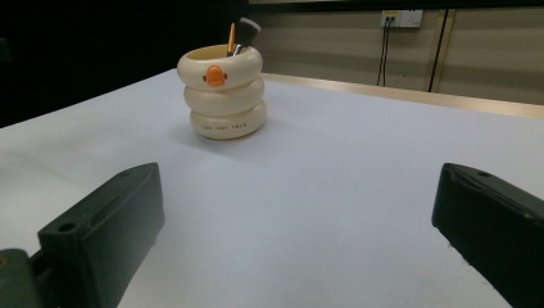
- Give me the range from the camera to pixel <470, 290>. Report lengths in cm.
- Maybe 16.4 centimeters.
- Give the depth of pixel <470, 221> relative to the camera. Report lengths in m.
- The depth is 0.076 meters.
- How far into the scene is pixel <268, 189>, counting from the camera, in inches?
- It's roughly 10.3 inches from the lens.
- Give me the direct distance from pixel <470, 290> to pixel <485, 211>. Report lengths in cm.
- The distance is about 13.0 centimeters.
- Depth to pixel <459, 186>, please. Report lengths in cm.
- It's roughly 7.8 centimeters from the lens.
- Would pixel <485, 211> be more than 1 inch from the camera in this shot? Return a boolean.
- true
